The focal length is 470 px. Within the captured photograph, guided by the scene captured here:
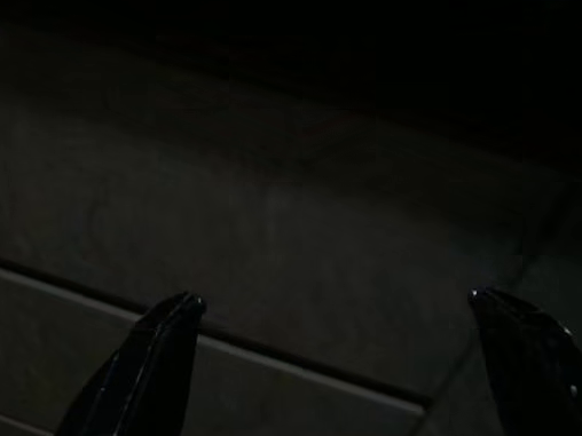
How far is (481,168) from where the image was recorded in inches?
8.36

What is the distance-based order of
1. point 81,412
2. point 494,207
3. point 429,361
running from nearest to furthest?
point 81,412, point 494,207, point 429,361

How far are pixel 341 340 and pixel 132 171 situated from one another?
165mm

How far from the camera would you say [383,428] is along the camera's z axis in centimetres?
33.9

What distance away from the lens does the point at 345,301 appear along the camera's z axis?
28.0 centimetres

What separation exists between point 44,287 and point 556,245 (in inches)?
13.37

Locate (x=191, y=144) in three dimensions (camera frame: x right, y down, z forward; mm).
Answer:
(-51, -38, 246)

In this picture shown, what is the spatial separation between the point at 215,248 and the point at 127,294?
90 millimetres

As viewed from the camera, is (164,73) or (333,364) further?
(333,364)

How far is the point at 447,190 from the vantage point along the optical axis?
223mm

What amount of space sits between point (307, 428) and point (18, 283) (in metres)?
0.25

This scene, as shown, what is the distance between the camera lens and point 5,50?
0.24m

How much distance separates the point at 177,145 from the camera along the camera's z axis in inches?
9.80

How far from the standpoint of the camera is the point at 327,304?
28.4 centimetres

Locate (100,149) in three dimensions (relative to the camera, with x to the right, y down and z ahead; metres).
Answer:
(-0.105, -0.038, 0.262)

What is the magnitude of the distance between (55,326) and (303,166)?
0.861 feet

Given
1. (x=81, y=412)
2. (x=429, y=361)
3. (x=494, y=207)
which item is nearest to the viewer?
(x=81, y=412)

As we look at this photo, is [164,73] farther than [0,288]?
No

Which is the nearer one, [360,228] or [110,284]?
[360,228]

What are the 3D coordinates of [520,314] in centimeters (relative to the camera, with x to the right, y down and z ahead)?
(4.5, 1.9, 8.8)

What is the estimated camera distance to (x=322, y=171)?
0.23 metres

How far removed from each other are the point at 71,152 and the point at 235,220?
10.1cm

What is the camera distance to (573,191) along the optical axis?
0.21 metres
